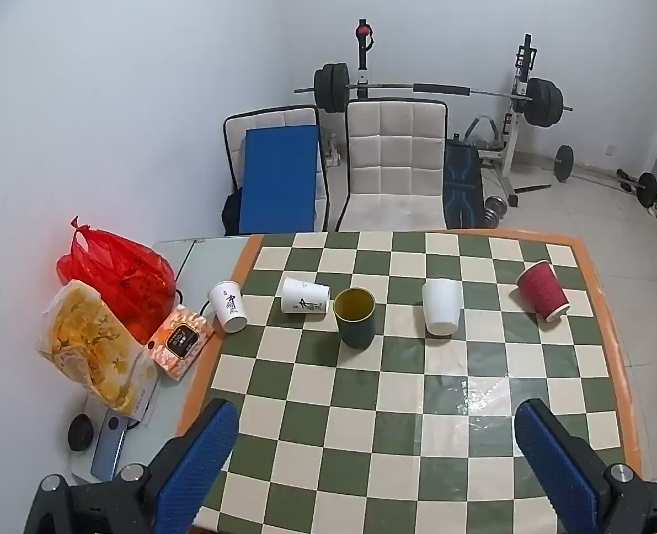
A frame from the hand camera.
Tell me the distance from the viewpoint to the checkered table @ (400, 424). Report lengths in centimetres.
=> approximately 50.6 centimetres
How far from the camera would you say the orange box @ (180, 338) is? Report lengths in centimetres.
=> approximately 62.2 centimetres
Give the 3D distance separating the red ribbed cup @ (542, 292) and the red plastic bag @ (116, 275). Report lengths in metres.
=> approximately 0.874 metres
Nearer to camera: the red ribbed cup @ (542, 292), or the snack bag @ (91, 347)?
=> the snack bag
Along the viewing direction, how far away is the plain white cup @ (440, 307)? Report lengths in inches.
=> approximately 22.8 inches
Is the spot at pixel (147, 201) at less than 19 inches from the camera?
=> no
